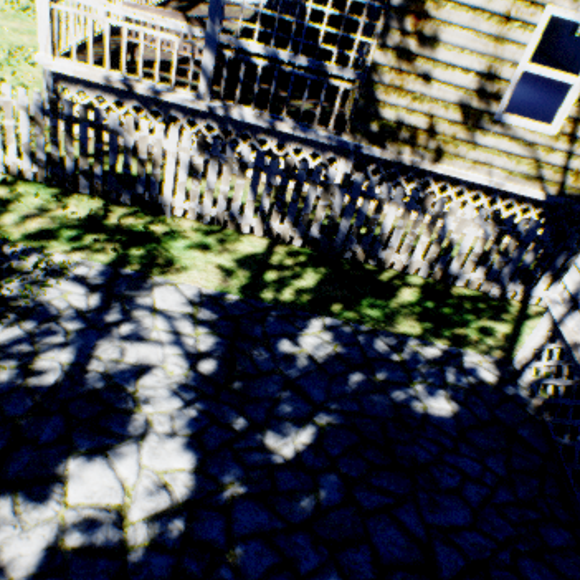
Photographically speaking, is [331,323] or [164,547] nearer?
[164,547]

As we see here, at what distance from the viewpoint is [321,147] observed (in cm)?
902

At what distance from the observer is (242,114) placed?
8.60m

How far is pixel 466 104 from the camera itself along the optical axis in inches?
330

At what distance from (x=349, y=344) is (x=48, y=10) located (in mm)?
6661

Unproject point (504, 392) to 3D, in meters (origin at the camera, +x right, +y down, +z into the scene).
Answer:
(2.55, 1.24, 6.26)

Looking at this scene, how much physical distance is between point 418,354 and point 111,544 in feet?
13.4

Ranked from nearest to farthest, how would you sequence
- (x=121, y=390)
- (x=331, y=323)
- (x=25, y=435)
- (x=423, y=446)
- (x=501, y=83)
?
(x=25, y=435)
(x=121, y=390)
(x=423, y=446)
(x=331, y=323)
(x=501, y=83)

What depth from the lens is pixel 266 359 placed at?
575cm

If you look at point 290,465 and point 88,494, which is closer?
point 88,494

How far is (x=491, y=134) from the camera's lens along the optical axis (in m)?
8.60

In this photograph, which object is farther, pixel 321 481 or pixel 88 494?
pixel 321 481

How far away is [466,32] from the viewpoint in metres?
7.83

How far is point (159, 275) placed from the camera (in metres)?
6.51

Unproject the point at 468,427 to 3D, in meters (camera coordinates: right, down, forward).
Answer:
(1.92, 1.50, 5.64)

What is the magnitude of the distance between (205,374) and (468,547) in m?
2.90

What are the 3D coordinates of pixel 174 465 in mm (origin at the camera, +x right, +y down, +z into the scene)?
(-989, 1506, 4413)

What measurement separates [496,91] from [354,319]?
4.35 meters

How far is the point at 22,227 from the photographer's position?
663cm

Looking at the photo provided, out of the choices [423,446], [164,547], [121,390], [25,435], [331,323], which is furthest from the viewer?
[331,323]

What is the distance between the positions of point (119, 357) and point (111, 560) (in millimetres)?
2070

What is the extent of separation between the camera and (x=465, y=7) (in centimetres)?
767

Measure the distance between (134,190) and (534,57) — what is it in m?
22.2
